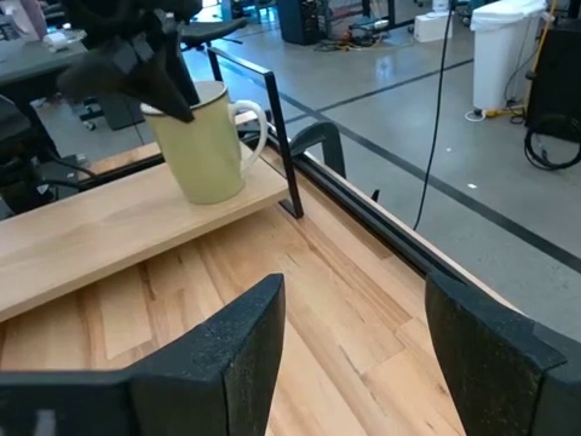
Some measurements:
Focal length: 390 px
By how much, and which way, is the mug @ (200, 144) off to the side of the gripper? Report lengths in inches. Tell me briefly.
Probably 5 inches left.

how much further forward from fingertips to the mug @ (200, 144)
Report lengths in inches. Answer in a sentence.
It's 12 inches.

